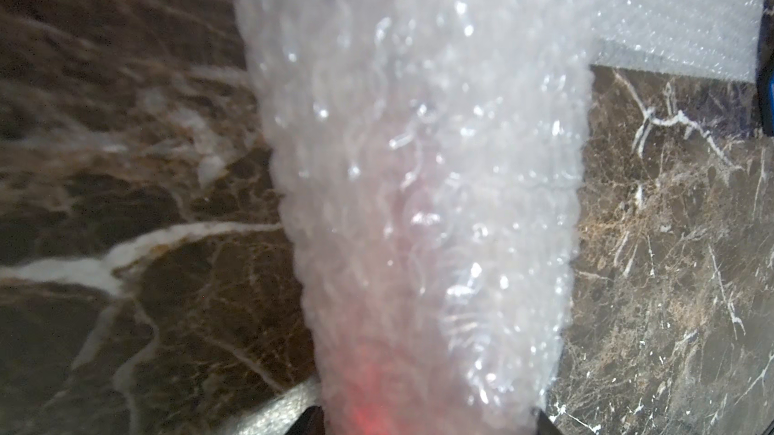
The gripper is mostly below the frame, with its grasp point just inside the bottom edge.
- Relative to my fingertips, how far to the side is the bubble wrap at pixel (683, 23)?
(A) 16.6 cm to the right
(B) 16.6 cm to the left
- (A)
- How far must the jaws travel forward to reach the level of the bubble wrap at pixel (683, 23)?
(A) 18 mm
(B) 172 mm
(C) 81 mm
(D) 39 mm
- (B)
